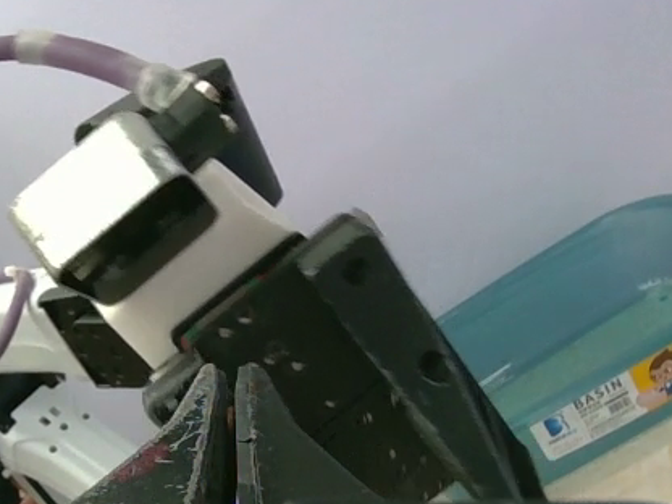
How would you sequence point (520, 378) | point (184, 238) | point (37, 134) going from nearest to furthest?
point (184, 238) < point (37, 134) < point (520, 378)

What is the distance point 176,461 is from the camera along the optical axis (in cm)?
8.9

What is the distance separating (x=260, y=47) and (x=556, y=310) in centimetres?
40.8

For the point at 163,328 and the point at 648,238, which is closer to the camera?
the point at 163,328

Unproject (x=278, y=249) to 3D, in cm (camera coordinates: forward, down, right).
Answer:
(20.0, -0.1, -1.7)

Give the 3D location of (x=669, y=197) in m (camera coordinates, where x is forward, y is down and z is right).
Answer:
(0.710, -0.051, 0.318)

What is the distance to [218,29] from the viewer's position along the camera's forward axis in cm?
69.6

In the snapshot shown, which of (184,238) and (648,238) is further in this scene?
(648,238)

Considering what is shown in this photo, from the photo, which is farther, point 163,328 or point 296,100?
point 296,100

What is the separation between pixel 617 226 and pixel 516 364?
6.84 inches

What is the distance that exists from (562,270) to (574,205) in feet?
0.233

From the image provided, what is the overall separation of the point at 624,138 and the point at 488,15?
0.628 ft

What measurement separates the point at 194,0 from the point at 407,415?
59.9 cm

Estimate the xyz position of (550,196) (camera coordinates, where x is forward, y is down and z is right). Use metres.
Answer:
(0.766, -0.058, 0.222)

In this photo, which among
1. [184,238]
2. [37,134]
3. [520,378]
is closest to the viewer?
[184,238]

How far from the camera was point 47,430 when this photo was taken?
0.475 m

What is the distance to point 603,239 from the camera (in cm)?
75.2

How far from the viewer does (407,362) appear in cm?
18.6

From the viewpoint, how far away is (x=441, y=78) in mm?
729

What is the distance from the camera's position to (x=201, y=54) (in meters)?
0.698

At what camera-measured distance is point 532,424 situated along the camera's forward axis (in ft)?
1.805

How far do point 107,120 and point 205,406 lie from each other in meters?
0.089

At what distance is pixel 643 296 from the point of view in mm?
738
